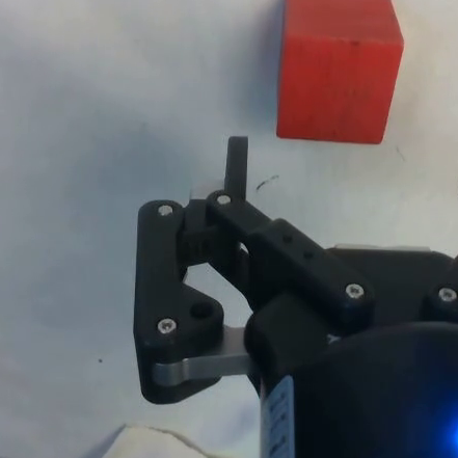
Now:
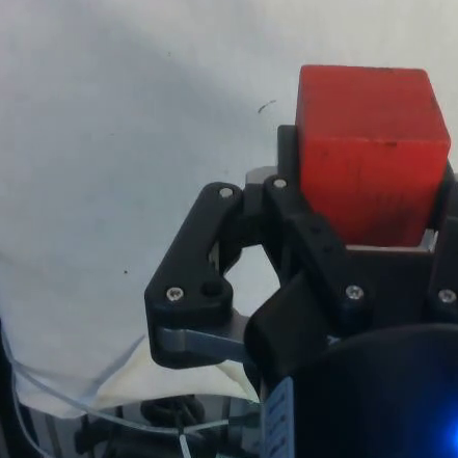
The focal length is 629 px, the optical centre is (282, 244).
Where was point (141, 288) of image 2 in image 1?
[121, 376]
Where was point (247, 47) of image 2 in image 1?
[241, 115]
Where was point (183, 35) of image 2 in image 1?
[160, 103]
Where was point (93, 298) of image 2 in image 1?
[65, 387]
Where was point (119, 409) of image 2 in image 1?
out of view
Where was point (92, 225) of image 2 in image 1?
[59, 313]
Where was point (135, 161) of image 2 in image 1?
[107, 244]
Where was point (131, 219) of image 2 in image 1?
[105, 306]
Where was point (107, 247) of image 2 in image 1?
[78, 335]
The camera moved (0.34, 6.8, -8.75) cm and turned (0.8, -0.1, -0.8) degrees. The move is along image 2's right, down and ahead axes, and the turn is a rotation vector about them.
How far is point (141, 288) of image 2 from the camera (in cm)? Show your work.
In image 1: (121, 376)
Lens distortion: small
With the camera's turn undone = (121, 376) rotated by (-0.8, 0.1, 0.8) degrees = (120, 383)
Shift in y = 383 − 288 = 95 px
Pixels from centre = 383 − 244 = 139 px
Depth = (focal length × move down − pixels from centre × move ahead) / shift = (629 × 6.8 − 139 × (-8.75)) / 95 = (4277.2 − (-1216.25)) / 95 = 5493.45 / 95 = 57.8 cm
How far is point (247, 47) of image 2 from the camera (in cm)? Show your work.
In image 1: (241, 115)
Lens distortion: small
With the camera's turn undone = (241, 115) rotated by (-0.8, 0.1, 0.8) degrees = (244, 124)
Shift in y = 124 − 47 = 77 px
Pixels from centre = 124 − 244 = -120 px
Depth = (focal length × move down − pixels from centre × move ahead) / shift = (629 × 6.8 − (-120) × (-8.75)) / 77 = (4277.2 − 1050) / 77 = 3227.2 / 77 = 41.9 cm
